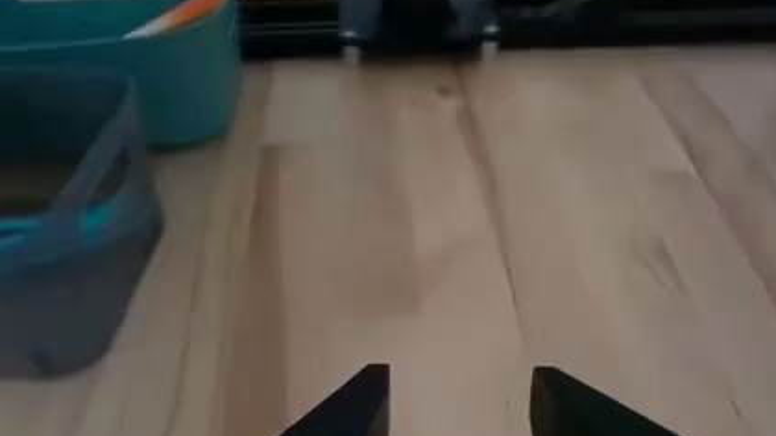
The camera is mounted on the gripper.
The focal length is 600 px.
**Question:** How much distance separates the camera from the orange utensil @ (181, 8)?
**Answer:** roughly 406 mm

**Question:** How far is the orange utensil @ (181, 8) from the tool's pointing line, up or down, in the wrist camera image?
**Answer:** up: 101 mm

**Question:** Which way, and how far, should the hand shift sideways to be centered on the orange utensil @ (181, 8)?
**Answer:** left: 171 mm

